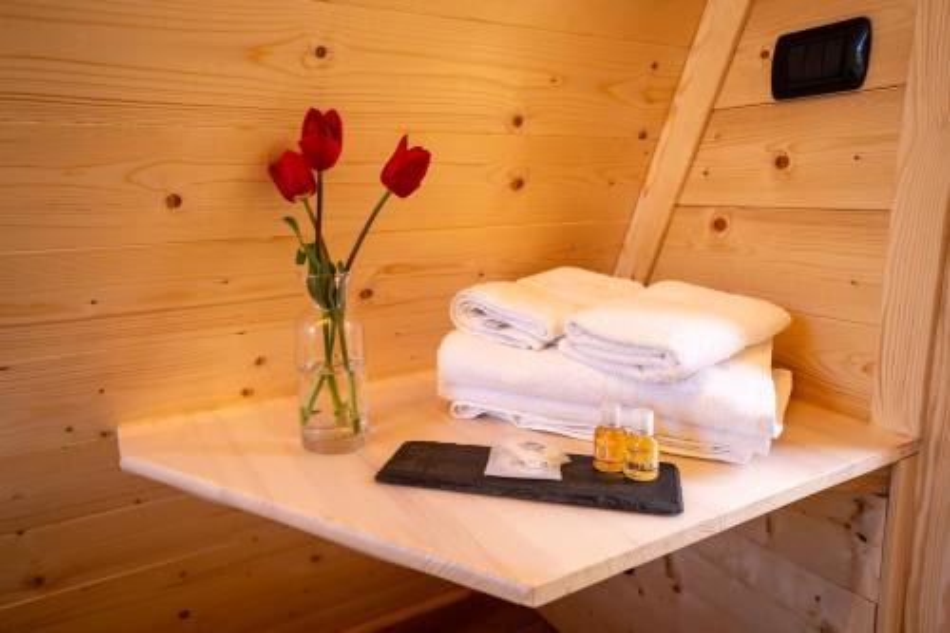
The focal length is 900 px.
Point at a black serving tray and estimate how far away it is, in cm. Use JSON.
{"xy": [567, 491], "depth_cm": 78.9}
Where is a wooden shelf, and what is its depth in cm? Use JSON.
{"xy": [483, 521], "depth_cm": 75.7}
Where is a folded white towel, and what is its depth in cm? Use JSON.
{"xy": [588, 384], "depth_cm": 90.4}
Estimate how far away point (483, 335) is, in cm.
98.0
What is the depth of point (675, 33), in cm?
106.0
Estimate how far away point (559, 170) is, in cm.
108.2
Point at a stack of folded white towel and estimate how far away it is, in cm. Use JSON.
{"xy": [618, 360], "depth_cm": 89.5}
